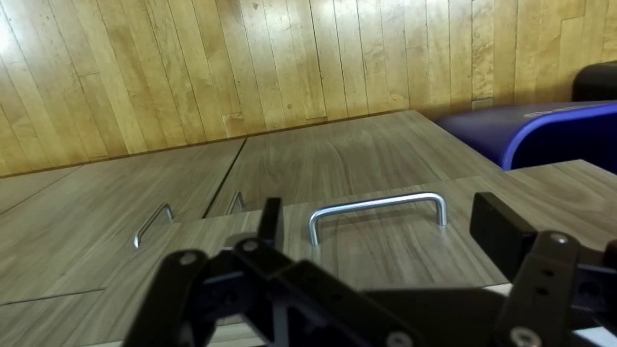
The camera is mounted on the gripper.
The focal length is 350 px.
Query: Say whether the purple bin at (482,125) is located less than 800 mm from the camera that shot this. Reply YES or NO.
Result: YES
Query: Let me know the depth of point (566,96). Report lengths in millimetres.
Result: Estimated at 963 mm.
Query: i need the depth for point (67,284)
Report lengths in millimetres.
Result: It's about 396 mm away.
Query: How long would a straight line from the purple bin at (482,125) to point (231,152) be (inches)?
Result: Close to 20.4 in.
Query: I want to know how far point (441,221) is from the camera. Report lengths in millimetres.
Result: Point (441,221) sits about 307 mm away.
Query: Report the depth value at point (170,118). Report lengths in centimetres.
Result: Somewhere near 96.3 cm.
